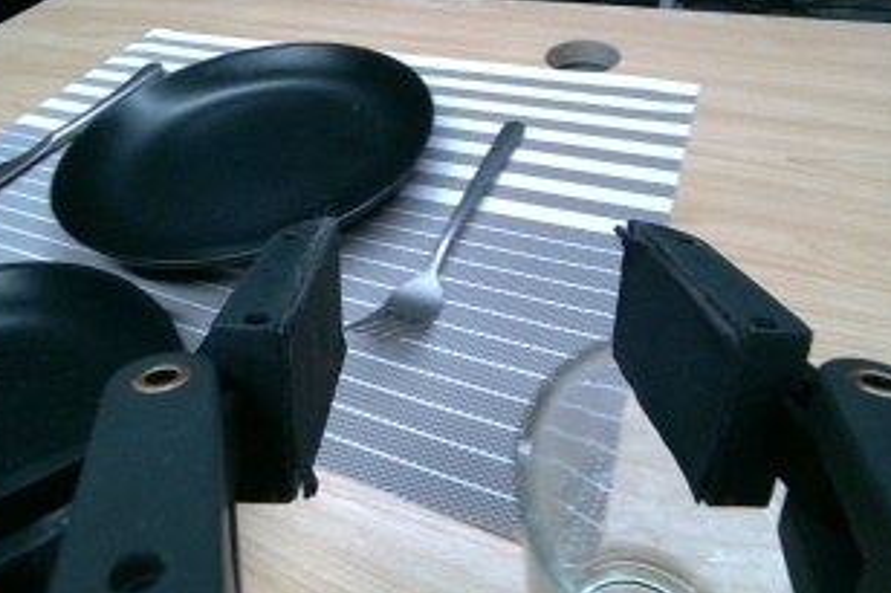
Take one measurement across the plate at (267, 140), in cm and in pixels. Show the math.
Actual size ≈ 20.5 cm
Opposite edges: (62, 225), (423, 84)
Apparent size = √((423 − 62)² + (225 − 84)²) = 388 px
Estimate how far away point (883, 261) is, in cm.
26.8
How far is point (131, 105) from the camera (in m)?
0.395
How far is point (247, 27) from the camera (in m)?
0.526
